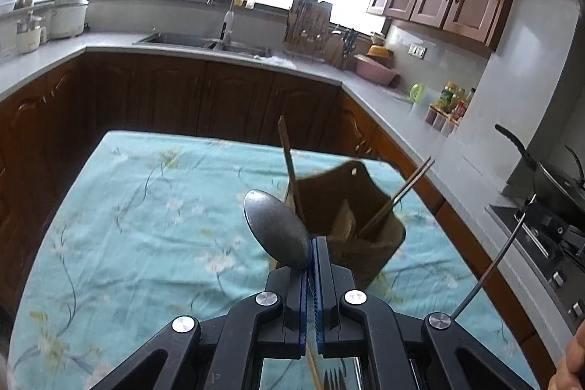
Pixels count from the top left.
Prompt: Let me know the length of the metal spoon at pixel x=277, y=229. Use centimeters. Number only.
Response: 3.6

